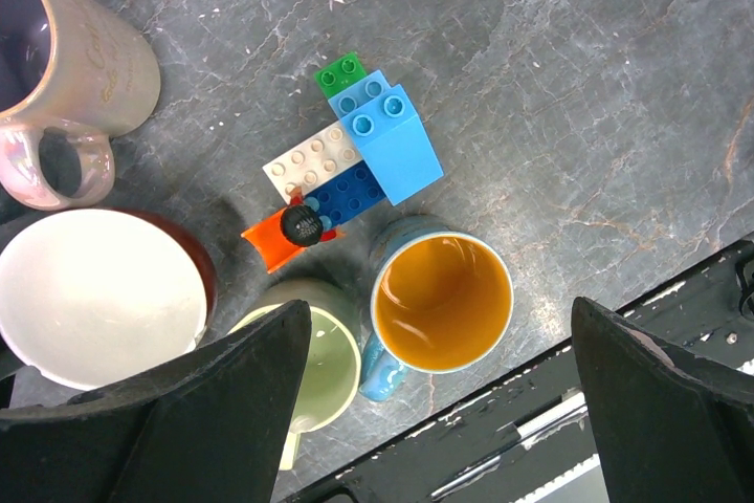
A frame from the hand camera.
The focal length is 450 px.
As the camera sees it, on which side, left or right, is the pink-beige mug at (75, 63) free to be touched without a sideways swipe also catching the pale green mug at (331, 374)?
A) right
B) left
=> B
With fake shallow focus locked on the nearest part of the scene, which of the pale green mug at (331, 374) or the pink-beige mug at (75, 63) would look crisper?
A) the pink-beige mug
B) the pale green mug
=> A
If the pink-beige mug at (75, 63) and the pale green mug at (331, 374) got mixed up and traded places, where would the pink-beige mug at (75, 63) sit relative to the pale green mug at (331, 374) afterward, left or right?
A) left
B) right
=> B
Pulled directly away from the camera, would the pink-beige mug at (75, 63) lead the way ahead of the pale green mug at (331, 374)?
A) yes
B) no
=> B
